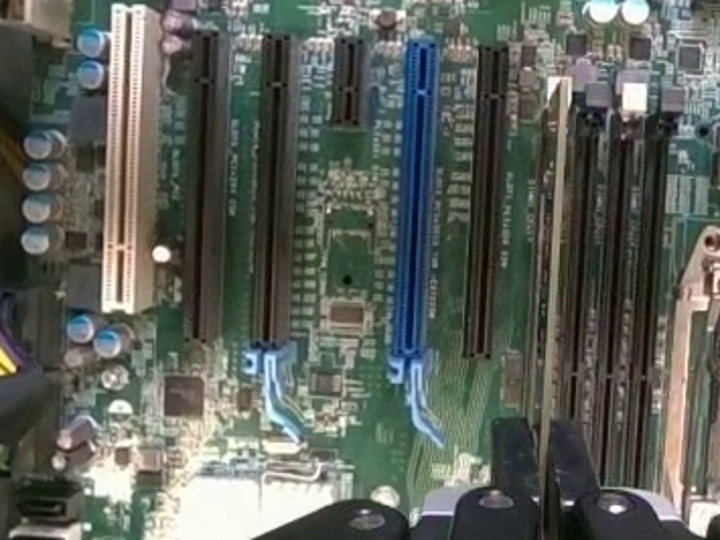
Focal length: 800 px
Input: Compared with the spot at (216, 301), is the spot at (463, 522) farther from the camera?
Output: No
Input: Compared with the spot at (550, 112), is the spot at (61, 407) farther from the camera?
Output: Yes
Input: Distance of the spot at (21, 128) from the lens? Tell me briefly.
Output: Roughly 241 mm.
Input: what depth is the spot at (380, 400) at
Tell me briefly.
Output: Estimated at 240 mm.
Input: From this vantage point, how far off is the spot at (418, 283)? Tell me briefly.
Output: Maybe 226 mm.
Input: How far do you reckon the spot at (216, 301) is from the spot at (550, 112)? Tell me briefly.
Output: About 109 mm, straight-line.
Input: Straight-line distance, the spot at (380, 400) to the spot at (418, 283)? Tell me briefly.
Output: Straight line: 39 mm.
